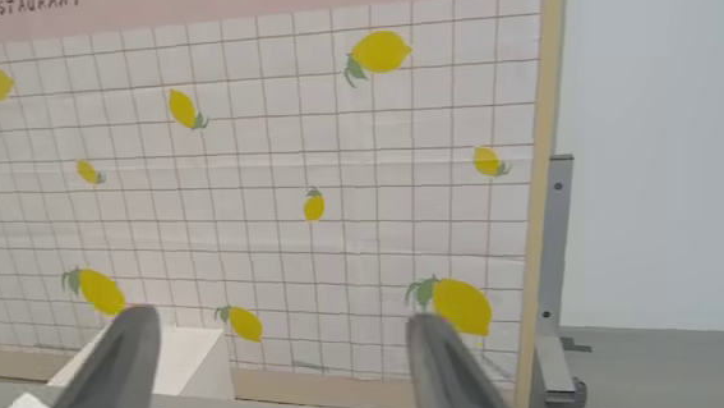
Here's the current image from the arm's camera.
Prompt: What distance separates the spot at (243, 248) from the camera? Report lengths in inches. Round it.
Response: Roughly 35 inches.

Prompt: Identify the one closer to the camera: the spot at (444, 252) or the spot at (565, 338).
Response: The spot at (444, 252).

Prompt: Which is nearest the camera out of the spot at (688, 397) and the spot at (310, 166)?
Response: The spot at (310, 166).

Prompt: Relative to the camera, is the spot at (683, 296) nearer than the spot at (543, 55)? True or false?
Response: False.

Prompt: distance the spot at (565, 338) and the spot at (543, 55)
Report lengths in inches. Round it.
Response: Roughly 19 inches.

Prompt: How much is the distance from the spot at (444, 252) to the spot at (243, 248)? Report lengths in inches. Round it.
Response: Roughly 11 inches.

